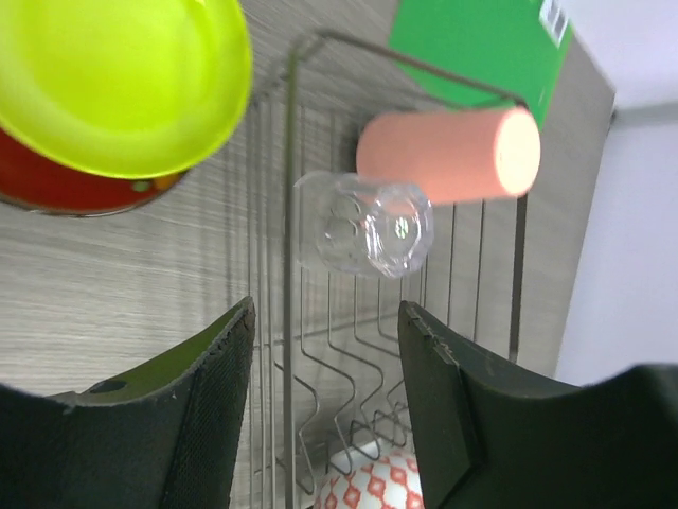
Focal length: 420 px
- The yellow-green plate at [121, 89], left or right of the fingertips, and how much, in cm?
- Just about 11.9 cm left.
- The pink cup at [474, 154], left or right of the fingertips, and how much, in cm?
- Just about 9.6 cm right.
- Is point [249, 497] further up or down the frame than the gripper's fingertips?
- In the frame, point [249, 497] appears further down.
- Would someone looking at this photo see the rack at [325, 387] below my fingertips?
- Yes.
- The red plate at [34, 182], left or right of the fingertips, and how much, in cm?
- Just about 14.8 cm left.
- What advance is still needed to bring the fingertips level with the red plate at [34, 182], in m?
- About 0.079 m, forward only.
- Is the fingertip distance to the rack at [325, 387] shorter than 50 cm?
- Yes.
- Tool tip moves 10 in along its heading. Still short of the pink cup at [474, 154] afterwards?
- No.
